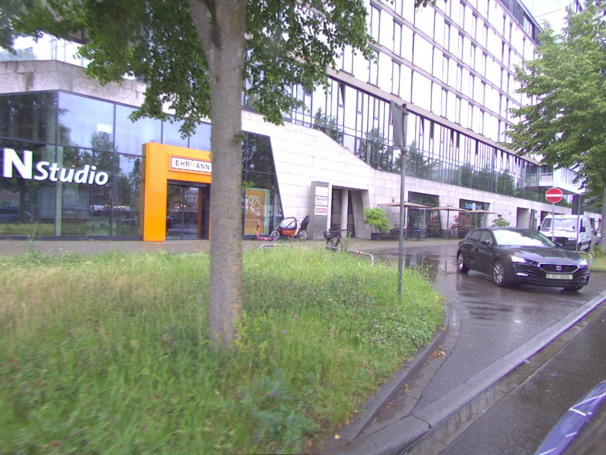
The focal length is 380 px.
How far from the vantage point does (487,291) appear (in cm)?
841

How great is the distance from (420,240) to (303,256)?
19.3 metres

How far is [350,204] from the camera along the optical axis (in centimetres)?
2915

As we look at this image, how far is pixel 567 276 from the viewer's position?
851 centimetres

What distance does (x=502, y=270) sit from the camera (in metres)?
9.34

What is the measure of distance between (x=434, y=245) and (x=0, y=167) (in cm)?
2219

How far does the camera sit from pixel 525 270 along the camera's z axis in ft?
28.5

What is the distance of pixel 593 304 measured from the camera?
7606 millimetres

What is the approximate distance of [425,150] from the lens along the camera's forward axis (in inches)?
1293

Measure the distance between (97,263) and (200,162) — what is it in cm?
1016

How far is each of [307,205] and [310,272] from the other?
15.1m

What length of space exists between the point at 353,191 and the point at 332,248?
16.9 metres

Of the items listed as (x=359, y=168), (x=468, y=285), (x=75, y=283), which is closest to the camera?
(x=75, y=283)

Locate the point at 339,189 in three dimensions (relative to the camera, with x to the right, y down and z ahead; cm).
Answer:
(259, -266, 2714)

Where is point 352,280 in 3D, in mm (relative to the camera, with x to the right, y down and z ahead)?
(949, 991, 7372)

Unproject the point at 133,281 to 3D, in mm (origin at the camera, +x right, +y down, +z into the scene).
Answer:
(-2821, 872, 6111)

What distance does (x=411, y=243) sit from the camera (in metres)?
24.1

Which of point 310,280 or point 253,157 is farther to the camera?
point 253,157

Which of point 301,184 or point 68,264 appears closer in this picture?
point 68,264

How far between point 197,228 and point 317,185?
24.3 ft

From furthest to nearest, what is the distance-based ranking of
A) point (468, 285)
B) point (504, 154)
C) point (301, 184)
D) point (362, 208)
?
point (504, 154), point (362, 208), point (301, 184), point (468, 285)

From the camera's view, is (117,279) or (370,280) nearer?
(117,279)

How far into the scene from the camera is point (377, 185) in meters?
27.6
